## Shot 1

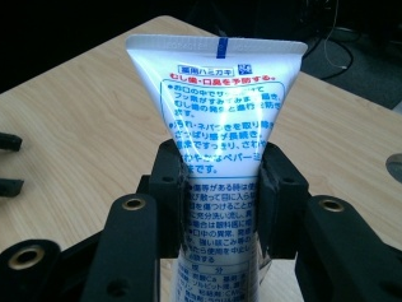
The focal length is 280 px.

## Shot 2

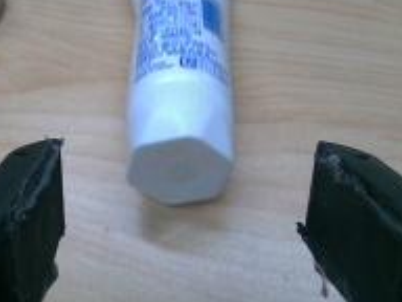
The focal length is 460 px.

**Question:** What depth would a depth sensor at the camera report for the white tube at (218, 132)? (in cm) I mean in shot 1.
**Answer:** The camera is 8.8 cm from the white tube at (218, 132).

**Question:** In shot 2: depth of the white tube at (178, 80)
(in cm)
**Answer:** Around 15.3 cm.

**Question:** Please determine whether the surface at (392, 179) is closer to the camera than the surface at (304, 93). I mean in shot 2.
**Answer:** Yes.

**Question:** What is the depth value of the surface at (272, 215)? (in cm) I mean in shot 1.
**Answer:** 7.8 cm or so.

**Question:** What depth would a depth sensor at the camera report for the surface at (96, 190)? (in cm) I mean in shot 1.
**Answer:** The surface at (96, 190) sits about 33.0 cm away.

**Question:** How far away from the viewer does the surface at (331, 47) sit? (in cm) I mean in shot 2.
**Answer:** Roughly 22.0 cm from the viewpoint.

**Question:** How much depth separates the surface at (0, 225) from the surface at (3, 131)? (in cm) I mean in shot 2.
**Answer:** Looks like 12.8 cm.

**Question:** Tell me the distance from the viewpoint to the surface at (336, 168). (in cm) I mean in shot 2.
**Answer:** Around 9.2 cm.

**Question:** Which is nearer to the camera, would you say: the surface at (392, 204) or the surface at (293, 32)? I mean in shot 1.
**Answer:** The nearer one is the surface at (392, 204).

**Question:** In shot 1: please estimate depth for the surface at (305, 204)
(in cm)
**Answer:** Estimated at 7.5 cm.

